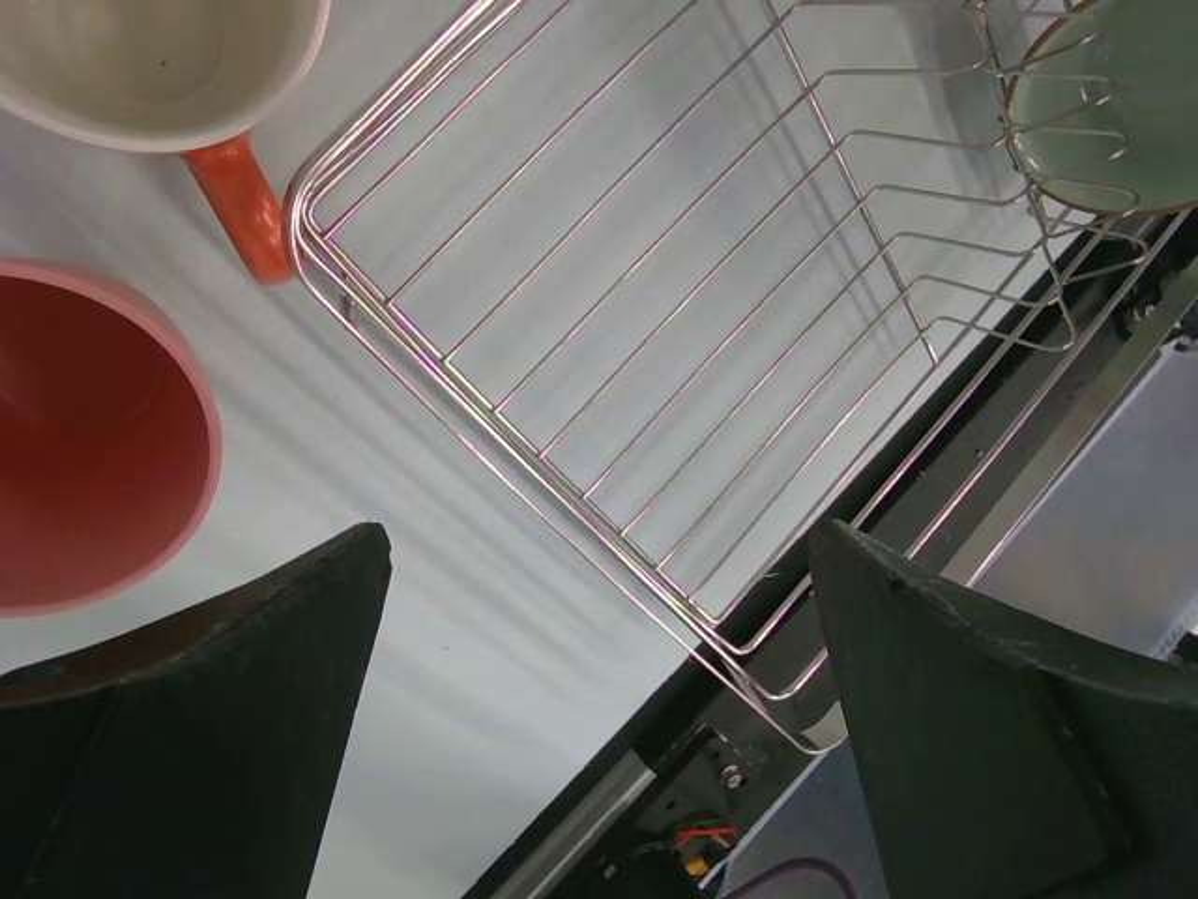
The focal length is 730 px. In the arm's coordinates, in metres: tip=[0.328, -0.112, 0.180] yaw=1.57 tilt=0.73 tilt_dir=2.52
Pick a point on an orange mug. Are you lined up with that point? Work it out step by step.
Orange mug: pixel (143, 75)
Where the gripper would land if lowered straight down: (406, 389)
Gap right in the picture ≈ -0.072 m
Gap up in the picture ≈ 0.108 m
Picture right, in the arm's axes = (cos(yaw), sin(yaw)) = (cos(1.57), sin(1.57)) = (0.001, 1.000)
Picture up, in the arm's axes = (-sin(yaw), cos(yaw)) = (-1.000, 0.001)
Move = gap right × picture right + gap up × picture up = -0.072 × (0.001, 1.000) + 0.108 × (-1.000, 0.001) = (-0.108, -0.072) m
Goal = tip + move = (0.328, -0.112) + (-0.108, -0.072) = (0.220, -0.184) m
Distance to move = √((-0.108)² + (-0.072)²) = 0.130 m
Lined up (within 0.02 m)? 0.130 ≥ 0.02, so no
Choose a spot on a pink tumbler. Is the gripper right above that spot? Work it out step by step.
Pink tumbler: pixel (109, 426)
Where the gripper would land if lowered straight down: (406, 389)
Gap right in the picture ≈ -0.101 m
Gap up in the picture ≈ 0.000 m
Picture right, in the arm's axes = (cos(yaw), sin(yaw)) = (cos(1.57), sin(1.57)) = (0.001, 1.000)
Picture up, in the arm's axes = (-sin(yaw), cos(yaw)) = (-1.000, 0.001)
Move = gap right × picture right + gap up × picture up = -0.101 × (0.001, 1.000) + 0.000 × (-1.000, 0.001) = (0.000, -0.101) m
Goal = tip + move = (0.328, -0.112) + (0.000, -0.101) = (0.328, -0.213) m
Distance to move = √(0.000² + (-0.101)²) = 0.101 m
Lined up (within 0.02 m)? 0.101 ≥ 0.02, so no
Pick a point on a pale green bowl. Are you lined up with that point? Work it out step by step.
Pale green bowl: pixel (1105, 92)
Where the gripper would land if lowered straight down: (406, 389)
Gap right in the picture ≈ 0.332 m
Gap up in the picture ≈ 0.120 m
Picture right, in the arm's axes = (cos(yaw), sin(yaw)) = (cos(1.57), sin(1.57)) = (0.001, 1.000)
Picture up, in the arm's axes = (-sin(yaw), cos(yaw)) = (-1.000, 0.001)
Move = gap right × picture right + gap up × picture up = 0.332 × (0.001, 1.000) + 0.120 × (-1.000, 0.001) = (-0.120, 0.332) m
Goal = tip + move = (0.328, -0.112) + (-0.120, 0.332) = (0.208, 0.220) m
Distance to move = √((-0.120)² + 0.332²) = 0.353 m
Lined up (within 0.02 m)? 0.353 ≥ 0.02, so no
